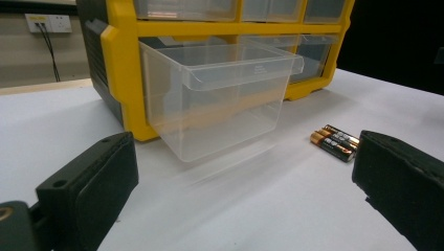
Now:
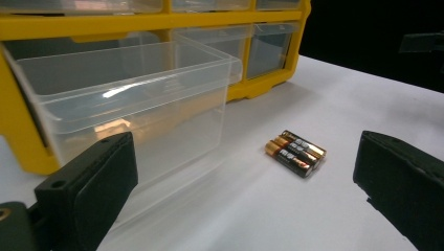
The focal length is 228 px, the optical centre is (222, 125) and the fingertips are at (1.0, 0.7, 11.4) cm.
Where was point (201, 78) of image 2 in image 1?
[275, 67]
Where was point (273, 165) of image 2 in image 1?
[318, 151]
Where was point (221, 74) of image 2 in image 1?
[286, 66]
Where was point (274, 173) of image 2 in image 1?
[319, 156]
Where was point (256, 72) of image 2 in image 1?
[297, 78]
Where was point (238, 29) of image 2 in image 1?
[288, 38]
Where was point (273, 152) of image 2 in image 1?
[318, 140]
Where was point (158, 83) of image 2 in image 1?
[249, 66]
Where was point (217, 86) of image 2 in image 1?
[283, 75]
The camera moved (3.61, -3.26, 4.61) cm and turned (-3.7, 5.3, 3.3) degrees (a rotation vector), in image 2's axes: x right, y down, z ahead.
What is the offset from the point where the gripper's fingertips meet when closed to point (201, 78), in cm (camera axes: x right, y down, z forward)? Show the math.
Match in image 1: (275, 67)
Lens distortion: small
Without the rotation = (275, 67) rotated by (3.7, -5.3, -3.3) degrees = (250, 50)
Disparity in x = 250 − 201 = 49 px
Pixels from centre = 250 − 222 = 28 px
Depth = (focal length × move right − pixels from centre × move ahead) / disparity = (228 × 3.61 − 28 × 4.61) / 49 = (823.08 − 129.08) / 49 = 694 / 49 = 14.2 cm
Right of the camera = (x − centre x) × depth / focal length = (201 − 222) × 14.2 / 228 = -1.3 cm
Down from the camera = (y − centre y) × depth / focal length = (78 − 125) × 14.2 / 228 = -2.9 cm
From the fingertips = (right, down, depth) − fingertips = (-1.3, -2.9, 14.2) − (1.0, 0.7, 11.4) = (-2.3, -3.6, 2.8) cm
Is that point where the fingertips would close? no
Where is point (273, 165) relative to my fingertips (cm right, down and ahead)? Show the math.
Match in image 1: (318, 151)
Lens distortion: small
Without the rotation = (318, 151) rotated by (3.7, -5.3, -3.3) degrees = (295, 131)
Disparity in y = 131 − 165 = -34 px
Pixels from centre = 131 − 125 = 6 px
Depth = (focal length × move down − pixels from centre × move ahead) / disparity = (228 × (-3.26) − 6 × 4.61) / (-34) = (-743.28 − 27.66) / (-34) = -770.94 / (-34) = 22.7 cm
Right of the camera = (x − centre x) × depth / focal length = (273 − 222) × 22.7 / 228 = 5.1 cm
Down from the camera = (y − centre y) × depth / focal length = (165 − 125) × 22.7 / 228 = 4.0 cm
From the fingertips = (right, down, depth) − fingertips = (5.1, 4.0, 22.7) − (1.0, 0.7, 11.4) = (4.1, 3.3, 11.3) cm
Is that point where the fingertips would close? no
